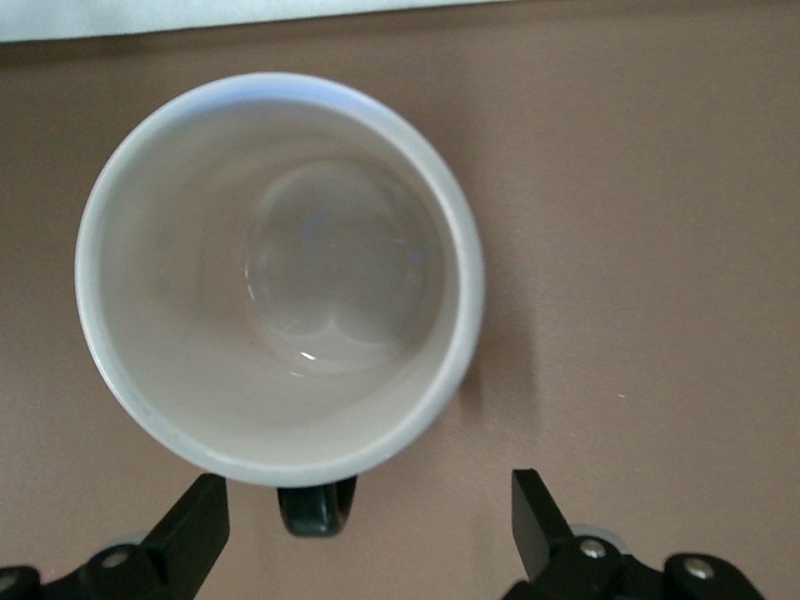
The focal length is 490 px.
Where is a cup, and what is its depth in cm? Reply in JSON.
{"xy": [279, 265], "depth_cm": 20.0}
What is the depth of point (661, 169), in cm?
18.9
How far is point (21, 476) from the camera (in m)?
0.21
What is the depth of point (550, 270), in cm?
19.6
